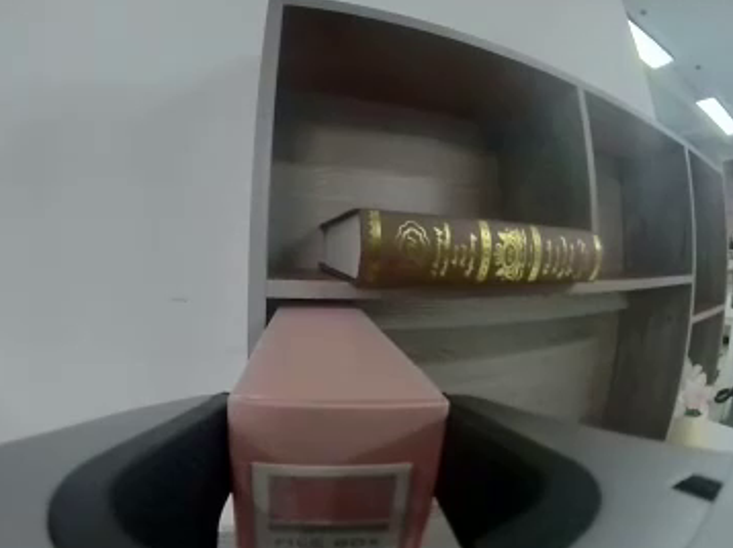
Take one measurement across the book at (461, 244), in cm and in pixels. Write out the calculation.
Actual size ≈ 4.4 cm
Edge pixels: (461, 219), (461, 287)
Size in the image = 287 - 219 = 68 px
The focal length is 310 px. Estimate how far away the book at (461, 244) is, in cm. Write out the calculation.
Distance from the camera = focal length · actual size / size in the image = 310 · 4.4 / 68 = 20.1 cm
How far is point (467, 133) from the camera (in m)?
0.365
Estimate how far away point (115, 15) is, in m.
0.294
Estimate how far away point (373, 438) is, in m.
0.066
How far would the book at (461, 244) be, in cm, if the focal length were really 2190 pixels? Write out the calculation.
Distance from the camera = focal length · actual size / size in the image = 2190 · 4.4 / 68 = 141.7 cm
